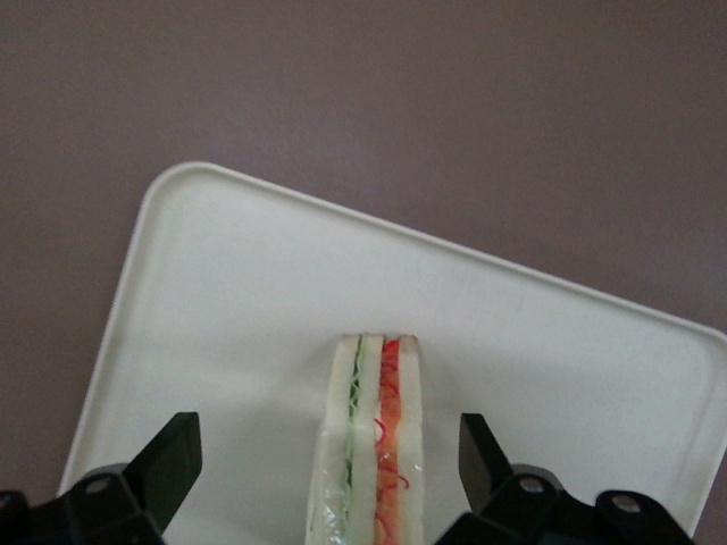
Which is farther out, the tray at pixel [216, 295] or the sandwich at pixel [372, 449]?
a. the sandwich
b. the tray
b
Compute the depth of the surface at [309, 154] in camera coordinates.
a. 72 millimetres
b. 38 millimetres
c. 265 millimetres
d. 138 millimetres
c
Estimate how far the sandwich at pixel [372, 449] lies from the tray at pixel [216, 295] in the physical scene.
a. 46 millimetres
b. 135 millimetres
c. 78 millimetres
b
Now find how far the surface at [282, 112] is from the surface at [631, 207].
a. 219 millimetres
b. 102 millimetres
a
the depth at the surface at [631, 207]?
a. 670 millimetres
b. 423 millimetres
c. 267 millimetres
c
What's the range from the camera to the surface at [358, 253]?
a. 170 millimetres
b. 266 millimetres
b
